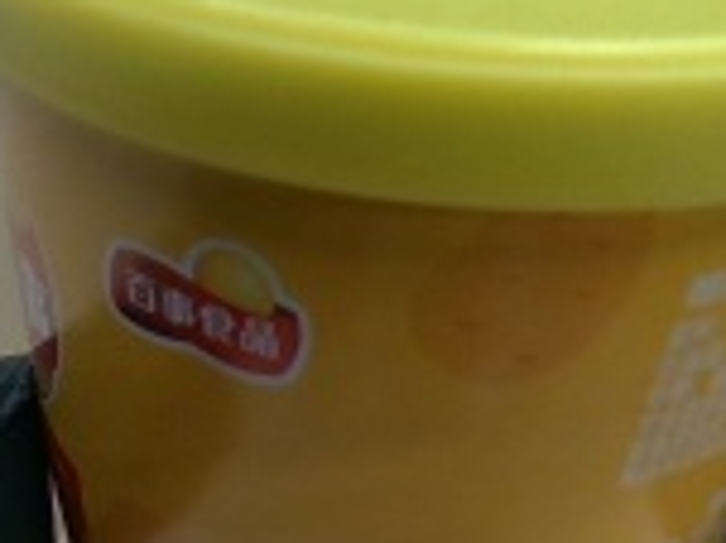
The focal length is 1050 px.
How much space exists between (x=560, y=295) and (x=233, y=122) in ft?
0.06

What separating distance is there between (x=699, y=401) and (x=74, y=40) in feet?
0.14

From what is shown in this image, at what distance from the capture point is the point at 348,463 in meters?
0.06

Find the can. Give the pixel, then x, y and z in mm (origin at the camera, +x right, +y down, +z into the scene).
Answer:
[425, 386], at (3, 7, 59)

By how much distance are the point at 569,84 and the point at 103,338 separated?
0.109ft

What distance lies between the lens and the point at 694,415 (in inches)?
2.58

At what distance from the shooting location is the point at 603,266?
2.17 inches

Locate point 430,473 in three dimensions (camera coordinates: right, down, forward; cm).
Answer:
(0.4, 1.2, 6.3)

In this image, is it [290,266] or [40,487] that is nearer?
[290,266]

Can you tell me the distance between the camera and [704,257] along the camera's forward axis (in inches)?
2.23

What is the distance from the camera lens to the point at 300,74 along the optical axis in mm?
48

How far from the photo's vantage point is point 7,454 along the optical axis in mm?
83

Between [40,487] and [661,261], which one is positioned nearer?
[661,261]

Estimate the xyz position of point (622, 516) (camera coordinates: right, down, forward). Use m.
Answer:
(0.017, 0.016, 0.069)

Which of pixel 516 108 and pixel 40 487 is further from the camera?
pixel 40 487

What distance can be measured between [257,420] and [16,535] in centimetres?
3.5

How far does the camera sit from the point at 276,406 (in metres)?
0.06

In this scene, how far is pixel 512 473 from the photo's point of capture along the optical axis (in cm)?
6.3
